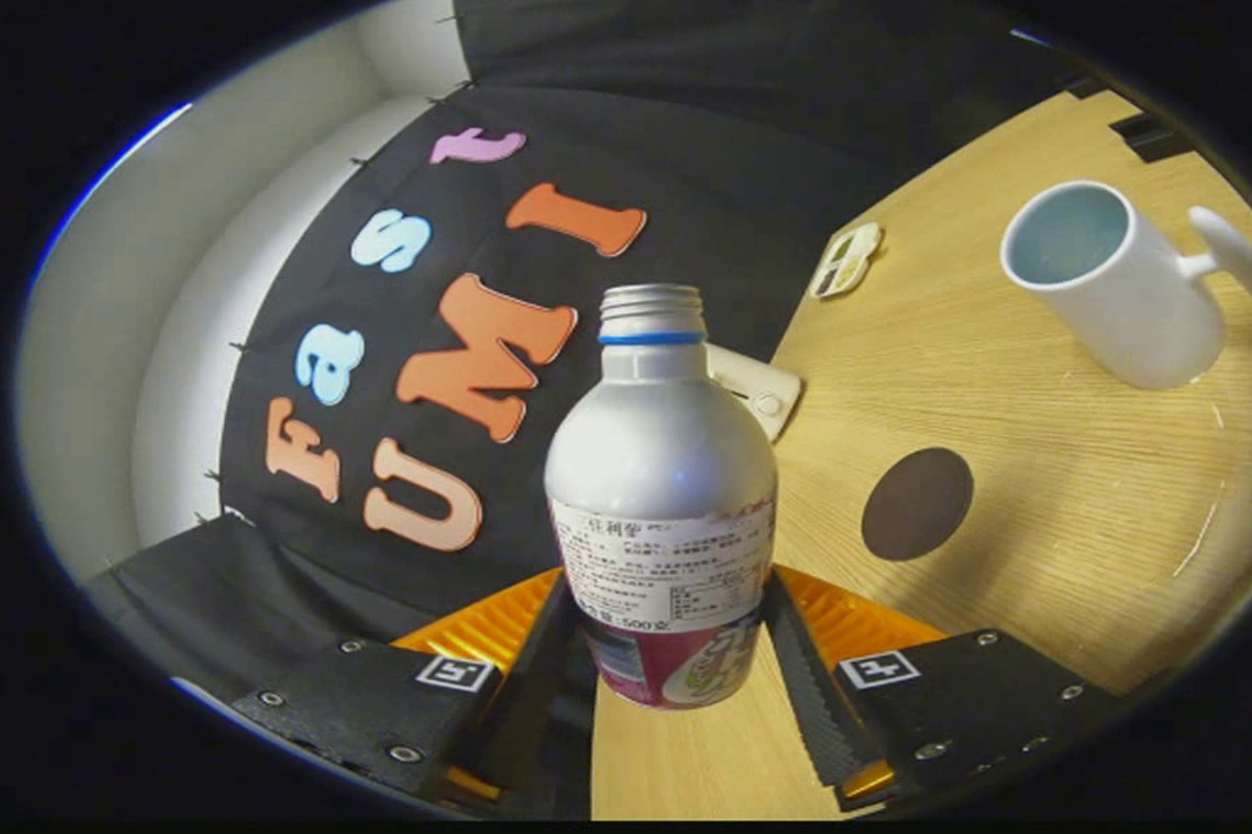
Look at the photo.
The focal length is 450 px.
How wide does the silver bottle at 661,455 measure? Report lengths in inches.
2

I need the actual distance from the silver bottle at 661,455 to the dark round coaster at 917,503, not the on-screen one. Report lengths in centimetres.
18

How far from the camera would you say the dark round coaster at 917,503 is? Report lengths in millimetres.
207

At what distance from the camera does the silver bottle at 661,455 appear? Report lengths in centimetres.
10

